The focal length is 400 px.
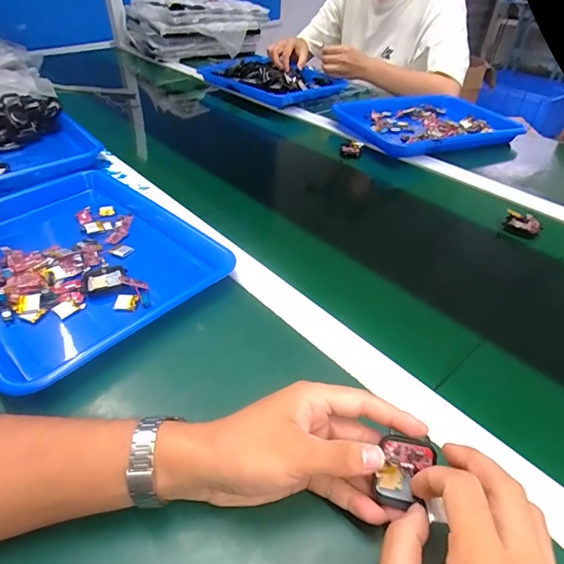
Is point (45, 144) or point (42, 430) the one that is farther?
point (45, 144)

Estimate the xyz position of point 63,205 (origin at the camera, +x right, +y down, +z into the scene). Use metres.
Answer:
(-0.308, -0.108, 0.567)

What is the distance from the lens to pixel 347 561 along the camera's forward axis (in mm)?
258

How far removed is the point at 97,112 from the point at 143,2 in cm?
40.9

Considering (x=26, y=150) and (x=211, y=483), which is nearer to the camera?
(x=211, y=483)

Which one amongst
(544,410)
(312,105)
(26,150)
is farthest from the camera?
(312,105)

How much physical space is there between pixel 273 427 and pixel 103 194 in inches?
17.99

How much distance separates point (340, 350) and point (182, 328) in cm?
15.8

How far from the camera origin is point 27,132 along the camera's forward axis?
702mm

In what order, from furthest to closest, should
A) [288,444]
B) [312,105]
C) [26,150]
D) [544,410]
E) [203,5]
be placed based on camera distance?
[203,5] > [312,105] > [26,150] > [544,410] > [288,444]

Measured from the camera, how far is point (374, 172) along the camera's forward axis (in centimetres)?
73.9

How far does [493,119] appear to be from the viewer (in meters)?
0.83

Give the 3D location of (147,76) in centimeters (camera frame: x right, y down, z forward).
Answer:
(-42.1, -64.1, 125.8)

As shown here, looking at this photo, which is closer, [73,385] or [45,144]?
[73,385]

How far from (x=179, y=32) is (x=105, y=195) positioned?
782 millimetres

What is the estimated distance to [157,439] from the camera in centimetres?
25.2

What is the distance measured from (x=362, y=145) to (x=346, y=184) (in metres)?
0.54

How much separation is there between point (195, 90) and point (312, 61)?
0.36 metres

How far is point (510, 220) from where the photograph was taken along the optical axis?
56.4 centimetres

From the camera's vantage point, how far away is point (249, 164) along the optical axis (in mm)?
1444

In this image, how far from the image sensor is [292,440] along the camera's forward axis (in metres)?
0.25

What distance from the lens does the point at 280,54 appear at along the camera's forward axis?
98.7cm

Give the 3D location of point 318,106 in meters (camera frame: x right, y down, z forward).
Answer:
(0.082, -0.397, 0.908)
